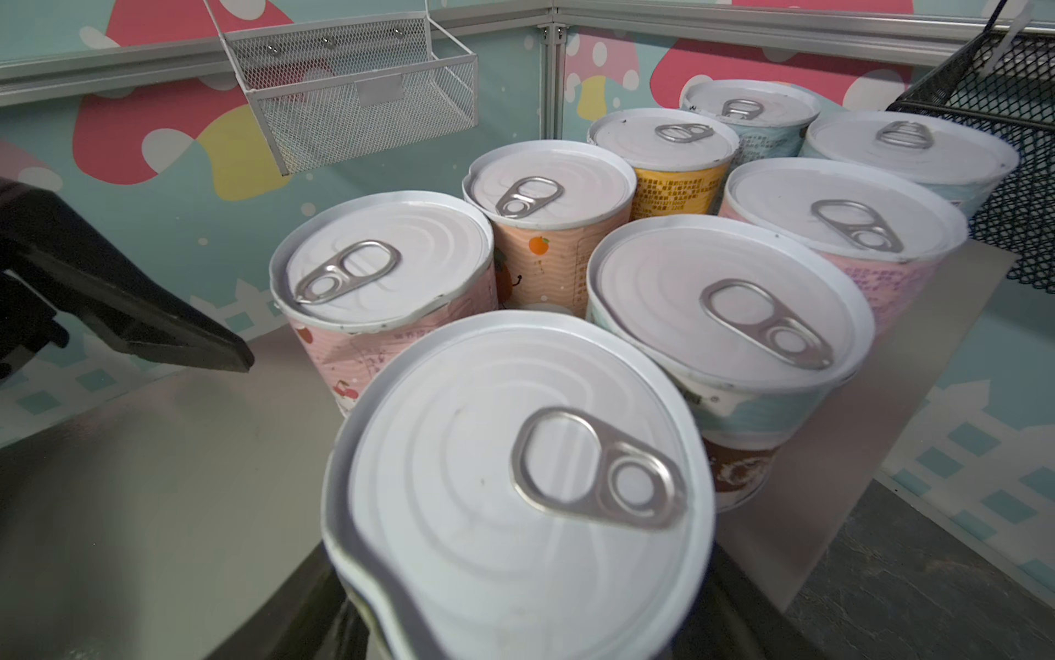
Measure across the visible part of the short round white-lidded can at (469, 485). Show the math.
Physical size ~ 7.3 cm
Edges: (323, 485), (712, 485)
Size in the image = 712 - 323 = 389 px
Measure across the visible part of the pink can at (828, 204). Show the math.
Physical size ~ 7.3 cm
Edges: (769, 159), (928, 280)
Size in the image = sqrt((928 - 769)**2 + (280 - 159)**2) = 200 px
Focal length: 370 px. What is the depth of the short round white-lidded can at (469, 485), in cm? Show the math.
Depth = focal length * physical size / size in the image = 370 * 7.3 / 389 = 6.9 cm
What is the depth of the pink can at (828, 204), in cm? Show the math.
Depth = focal length * physical size / size in the image = 370 * 7.3 / 200 = 13.5 cm
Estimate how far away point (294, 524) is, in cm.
12.5
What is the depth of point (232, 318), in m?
0.589
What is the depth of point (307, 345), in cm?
11.6
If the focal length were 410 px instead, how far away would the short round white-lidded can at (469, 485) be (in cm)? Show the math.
Depth = focal length * physical size / size in the image = 410 * 7.3 / 389 = 7.7 cm
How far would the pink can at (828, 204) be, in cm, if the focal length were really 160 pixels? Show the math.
Depth = focal length * physical size / size in the image = 160 * 7.3 / 200 = 5.8 cm
